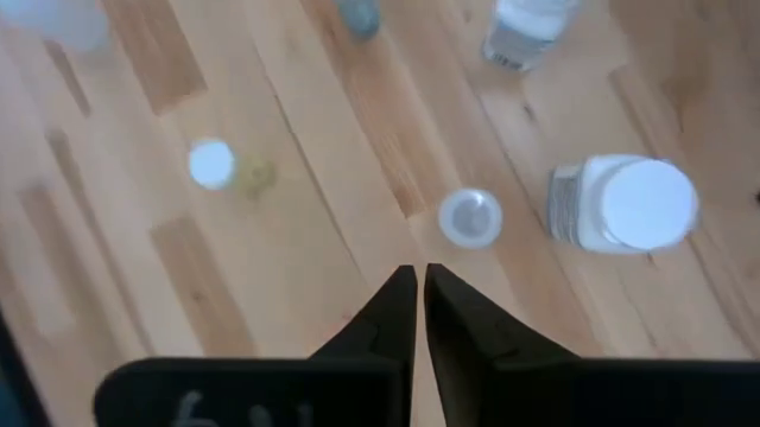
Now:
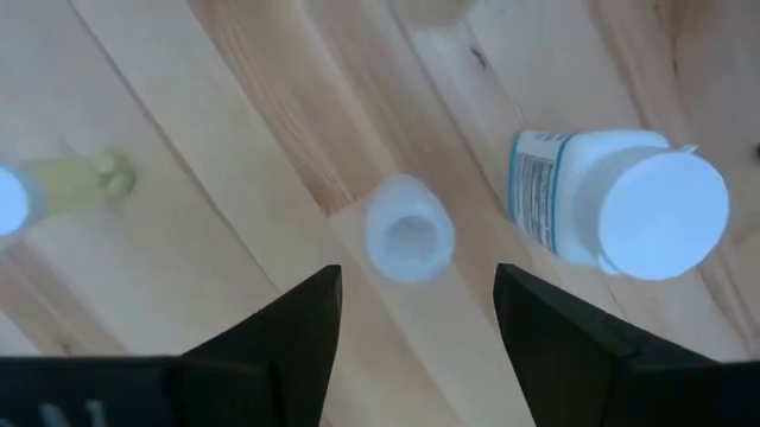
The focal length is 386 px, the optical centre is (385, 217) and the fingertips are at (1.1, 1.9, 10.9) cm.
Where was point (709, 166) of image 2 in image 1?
[678, 171]
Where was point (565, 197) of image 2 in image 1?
[584, 196]
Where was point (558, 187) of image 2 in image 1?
[579, 191]
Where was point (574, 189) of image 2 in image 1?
[589, 188]
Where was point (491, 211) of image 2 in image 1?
[534, 227]
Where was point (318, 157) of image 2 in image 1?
[406, 174]
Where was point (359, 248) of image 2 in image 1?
[428, 243]
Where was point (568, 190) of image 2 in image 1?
[585, 191]
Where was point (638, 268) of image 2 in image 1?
[631, 238]
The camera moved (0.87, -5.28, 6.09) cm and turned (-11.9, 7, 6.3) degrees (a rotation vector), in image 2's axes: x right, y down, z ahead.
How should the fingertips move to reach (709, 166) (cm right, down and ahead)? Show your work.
Same point in image 1: (678, 171)
Lens distortion: small
Without the rotation = (678, 171) rotated by (11.9, -7, -6.3) degrees = (612, 64)
Disparity in y = 64 - 166 = -102 px
Pixels from centre = 64 - 217 = -153 px
Depth = (focal length * move down - pixels from centre * move ahead) / disparity = (386 * (-5.28) - (-153) * 6.09) / (-102) = (-2038.08 - (-931.77)) / (-102) = -1106.31 / (-102) = 10.8 cm
Right of the camera: about 9.2 cm
Down from the camera: about -1.5 cm
Offset = (right, down, depth) - fingertips = (9.2, -1.5, 10.8) - (1.1, 1.9, 10.9) = (8.1, -3.4, -0.1) cm
Would closing now pinch that exact spot? no
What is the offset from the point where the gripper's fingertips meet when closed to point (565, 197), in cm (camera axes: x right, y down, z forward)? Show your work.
Same point in image 1: (584, 196)
Lens distortion: small
Without the rotation = (584, 196) rotated by (11.9, -7, -6.3) degrees = (526, 98)
Disparity in y = 98 - 197 = -99 px
Pixels from centre = 98 - 217 = -119 px
Depth = (focal length * move down - pixels from centre * move ahead) / disparity = (386 * (-5.28) - (-119) * 6.09) / (-99) = (-2038.08 - (-724.71)) / (-99) = -1313.37 / (-99) = 13.3 cm
Right of the camera = (x - centre x) * depth / focal length = (565 - 385) * 13.3 / 386 = 6.2 cm
Down from the camera = (y - centre y) * depth / focal length = (197 - 217) * 13.3 / 386 = -0.7 cm
Offset = (right, down, depth) - fingertips = (6.2, -0.7, 13.3) - (1.1, 1.9, 10.9) = (5.1, -2.6, 2.4) cm
Would closing now pinch that exact spot? no
